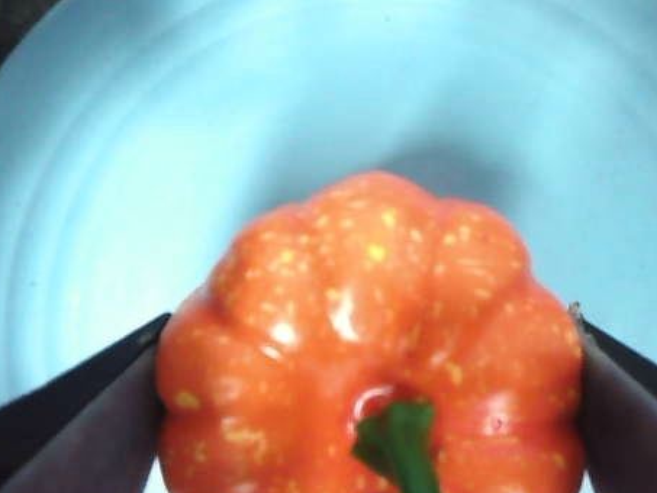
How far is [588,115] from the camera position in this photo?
0.155 m

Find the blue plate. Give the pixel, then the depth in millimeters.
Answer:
(402, 34), 158 millimeters

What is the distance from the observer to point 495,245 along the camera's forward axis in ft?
0.370

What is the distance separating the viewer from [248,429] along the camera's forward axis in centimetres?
10.3

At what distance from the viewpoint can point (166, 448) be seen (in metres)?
0.111

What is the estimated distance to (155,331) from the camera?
4.77 inches

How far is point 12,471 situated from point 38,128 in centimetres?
9.2

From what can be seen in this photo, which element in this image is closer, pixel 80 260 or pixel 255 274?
pixel 255 274

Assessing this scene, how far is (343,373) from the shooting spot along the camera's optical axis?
0.345ft

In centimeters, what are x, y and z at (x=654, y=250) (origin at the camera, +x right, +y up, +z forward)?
(8.0, -0.1, 15.7)

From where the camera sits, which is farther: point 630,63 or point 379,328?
point 630,63

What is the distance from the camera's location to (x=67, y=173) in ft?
0.524

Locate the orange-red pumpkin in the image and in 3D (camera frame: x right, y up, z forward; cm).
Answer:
(373, 280), at (0.7, -0.6, 10.6)

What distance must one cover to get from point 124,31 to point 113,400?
0.085m

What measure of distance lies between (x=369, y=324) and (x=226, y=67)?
3.34 inches

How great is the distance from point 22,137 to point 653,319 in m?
0.155

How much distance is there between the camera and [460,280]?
0.109 meters

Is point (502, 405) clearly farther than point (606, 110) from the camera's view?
No

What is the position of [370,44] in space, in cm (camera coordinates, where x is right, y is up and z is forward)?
(1.0, 5.0, 15.9)
